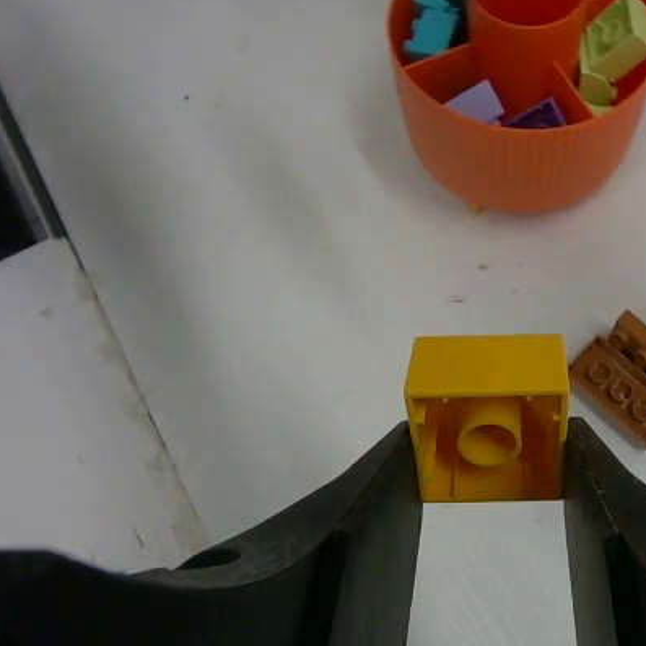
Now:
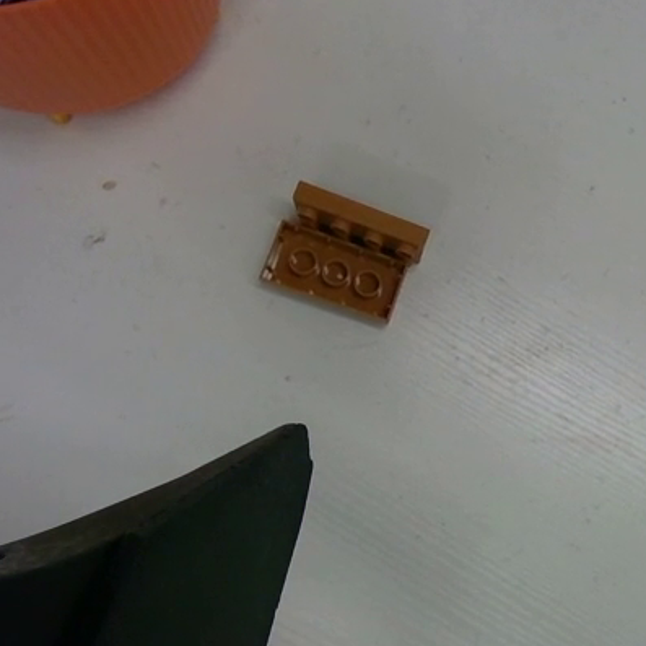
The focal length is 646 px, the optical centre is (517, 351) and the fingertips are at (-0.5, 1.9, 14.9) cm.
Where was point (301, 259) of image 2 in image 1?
[600, 369]
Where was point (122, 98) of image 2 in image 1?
[520, 209]
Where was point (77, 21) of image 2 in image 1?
[528, 151]
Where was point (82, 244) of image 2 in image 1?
[447, 300]
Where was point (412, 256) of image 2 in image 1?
out of view
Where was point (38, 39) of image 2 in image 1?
[503, 153]
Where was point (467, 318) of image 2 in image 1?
out of view
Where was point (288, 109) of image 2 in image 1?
[632, 258]
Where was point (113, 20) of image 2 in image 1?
[552, 156]
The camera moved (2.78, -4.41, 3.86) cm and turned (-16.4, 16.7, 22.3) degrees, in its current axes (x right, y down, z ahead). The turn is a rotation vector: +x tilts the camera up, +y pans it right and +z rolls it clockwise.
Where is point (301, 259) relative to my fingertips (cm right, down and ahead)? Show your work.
In image 1: (600, 369)
Lens distortion: small
With the camera's turn undone = (600, 369) rotated by (16.4, -16.7, -22.3) degrees = (377, 186)
Parallax in x = 377 - 301 = 76 px
Pixels from centre = 377 - 517 = -140 px
Depth = (focal length * move right - pixels from centre * move ahead) / parallax = (646 * 2.78 - (-140) * 3.86) / 76 = (1795.88 - (-540.4)) / 76 = 2336.28 / 76 = 30.7 cm
Right of the camera = (x - centre x) * depth / focal length = (301 - 517) * 30.7 / 646 = -10.3 cm
Down from the camera = (y - centre y) * depth / focal length = (259 - 351) * 30.7 / 646 = -4.4 cm
From the fingertips = (right, down, depth) - fingertips = (-10.3, -4.4, 30.7) - (-0.5, 1.9, 14.9) = (-9.8, -6.3, 15.8) cm
Would closing now pinch that exact spot? no
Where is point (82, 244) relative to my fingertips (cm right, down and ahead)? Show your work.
In image 1: (447, 300)
Lens distortion: too large to triangulate
Estimated depth: about 29.6 cm
Right of the camera: about -20.3 cm
Down from the camera: about -5.0 cm
From the fingertips = (right, down, depth) - fingertips = (-20.3, -5.0, 29.6) - (-0.5, 1.9, 14.9) = (-19.8, -6.9, 14.7) cm
Would closing now pinch that exact spot? no
